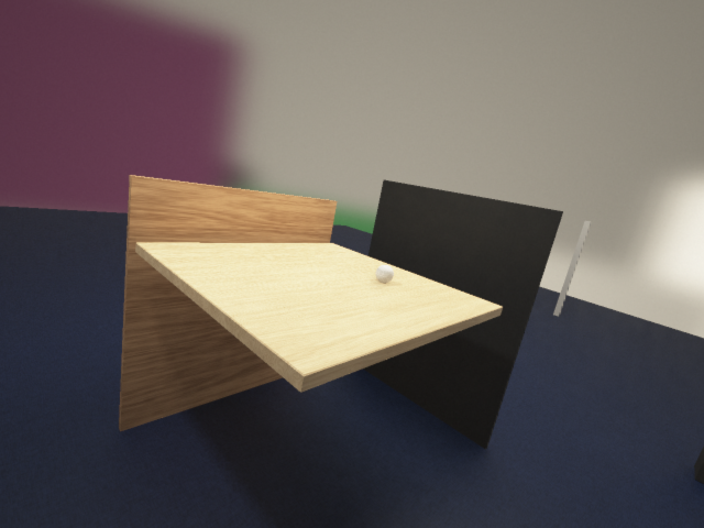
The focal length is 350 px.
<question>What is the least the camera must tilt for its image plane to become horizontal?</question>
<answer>77 degrees.</answer>
